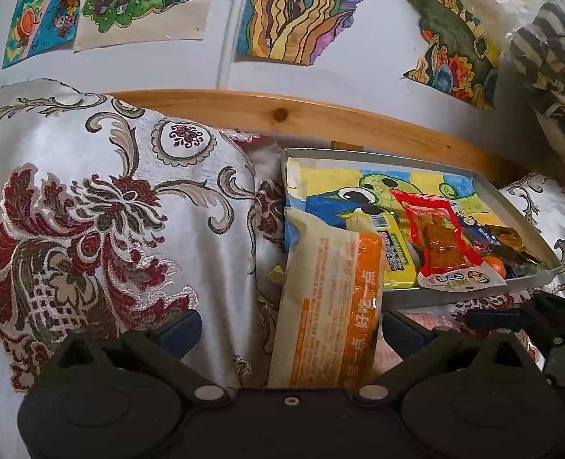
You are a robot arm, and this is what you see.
In terms of distance to the camera, which is greater: the spot at column 180, row 36 or the spot at column 157, row 302?
The spot at column 180, row 36.
In terms of distance to the camera, which is greater: the spot at column 447, row 208 or the spot at column 237, row 23?
The spot at column 237, row 23.
In terms of distance to the camera, which is greater: the spot at column 524, row 152 or the spot at column 399, row 308?
The spot at column 524, row 152.
From where this photo was taken, how far away is the spot at column 510, row 326? In cm, please. No need to be exact.
About 15 cm.
What's the straight distance from the spot at column 524, row 152 over to the spot at column 399, row 308? In cm, please. No need to be exact.
About 63 cm.
